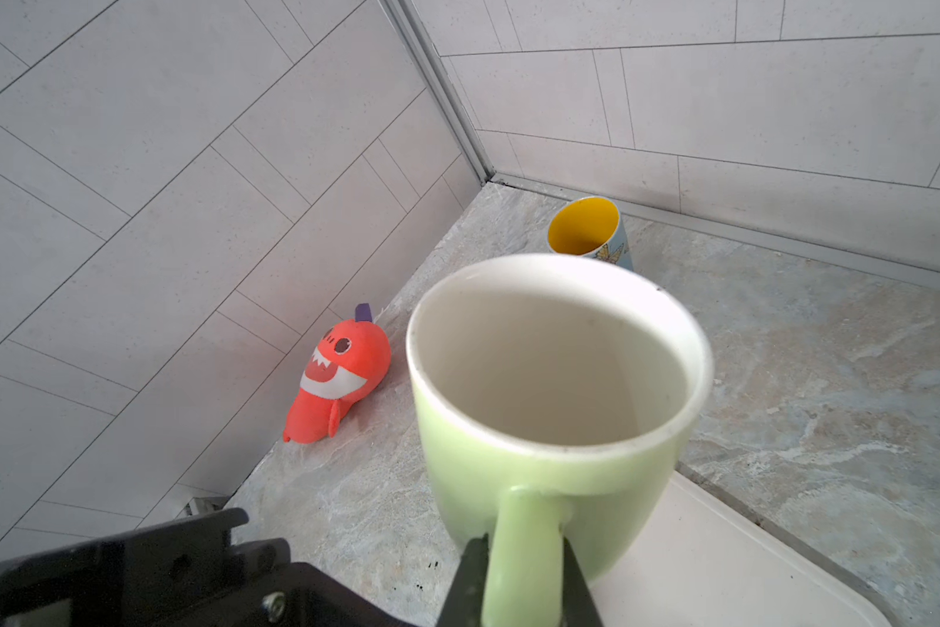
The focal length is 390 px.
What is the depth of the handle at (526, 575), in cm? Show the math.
Real size ≈ 1.3 cm
Opposite edges: (487, 574), (562, 577)
Apparent size = √((562 − 487)² + (577 − 574)²) = 75 px
Depth = focal length × real size ÷ apparent size = 390 × 1.3 ÷ 75 = 6.8 cm
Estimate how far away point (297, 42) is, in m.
0.528
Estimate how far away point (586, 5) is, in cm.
42.4
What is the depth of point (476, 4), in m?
0.512
